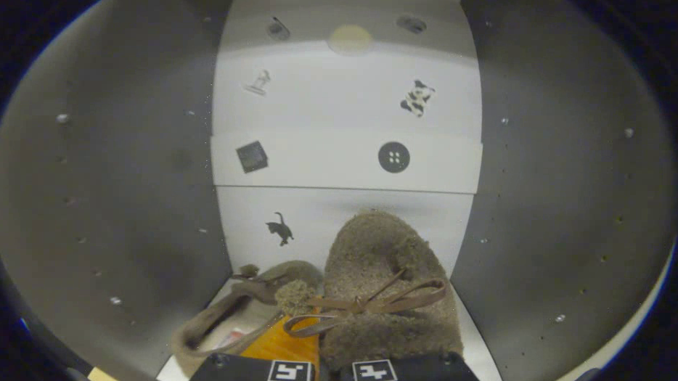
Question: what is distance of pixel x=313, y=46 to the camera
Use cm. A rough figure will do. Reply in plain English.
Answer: 23 centimetres from the camera.

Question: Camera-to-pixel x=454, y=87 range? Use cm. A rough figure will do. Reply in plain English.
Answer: The camera is 24 centimetres from pixel x=454, y=87.

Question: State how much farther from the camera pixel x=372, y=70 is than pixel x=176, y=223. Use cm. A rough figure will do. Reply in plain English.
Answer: About 4 centimetres.

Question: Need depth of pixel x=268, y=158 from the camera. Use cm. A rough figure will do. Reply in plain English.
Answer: Estimated at 27 centimetres.

